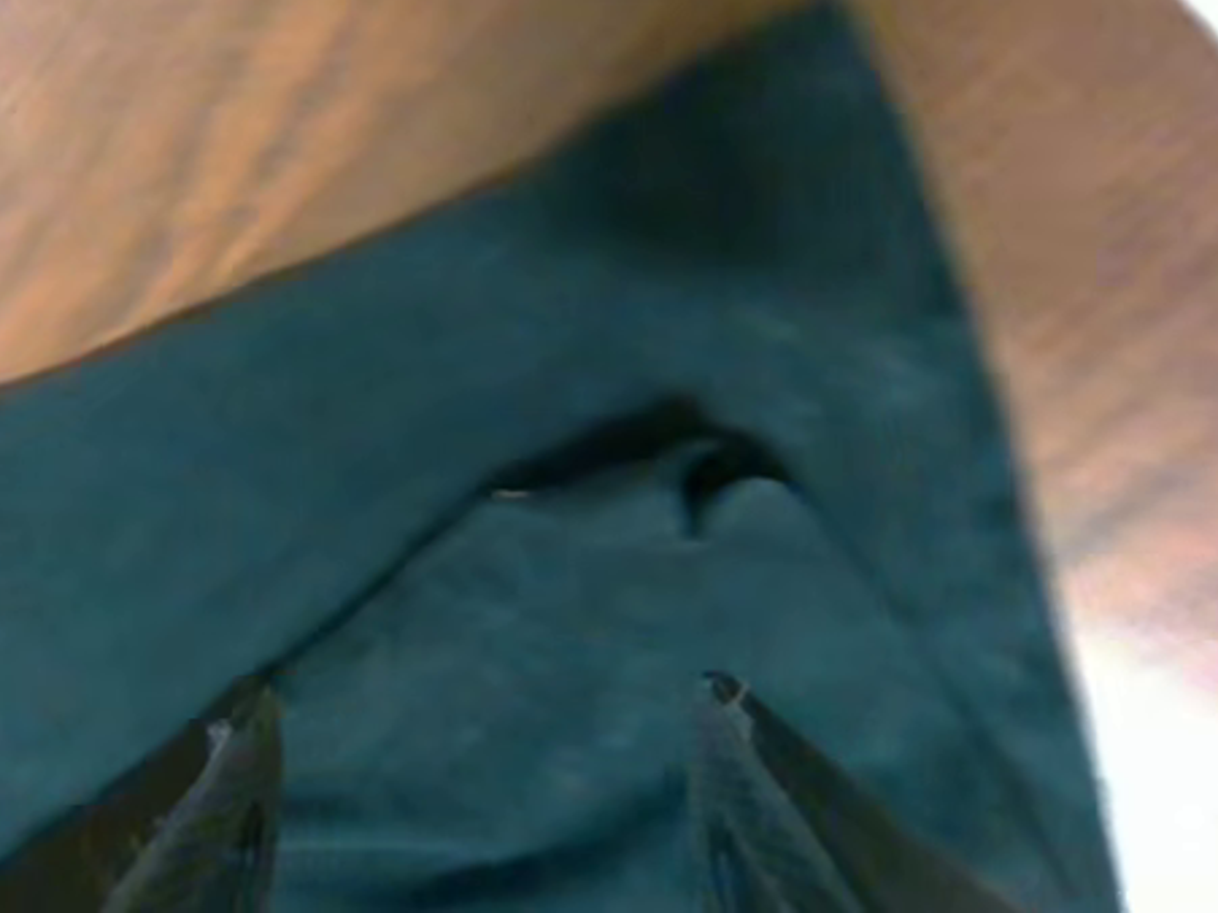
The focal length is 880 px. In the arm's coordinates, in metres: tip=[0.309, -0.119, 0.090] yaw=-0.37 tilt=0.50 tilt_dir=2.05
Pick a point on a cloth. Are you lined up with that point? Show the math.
Cloth: pixel (565, 455)
Where the gripper would land: (665, 540)
Offset right in the picture ≈ -0.023 m
Offset up in the picture ≈ 0.017 m
Picture right, in the arm's axes = (cos(yaw), sin(yaw)) = (cos(-0.37), sin(-0.37)) = (0.932, -0.362)
Picture up, in the arm's axes = (-sin(yaw), cos(yaw)) = (0.362, 0.932)
Move = offset right · picture right + offset up · picture up = -0.023 · (0.932, -0.362) + 0.017 · (0.362, 0.932) = (-0.015, 0.024) m
Target = tip + move = (0.309, -0.119) + (-0.015, 0.024) = (0.294, -0.095) m
Distance to move = √((-0.015)² + 0.024²) = 0.028 m
Lined up (within 0.02 m)? 0.028 ≥ 0.02, so no
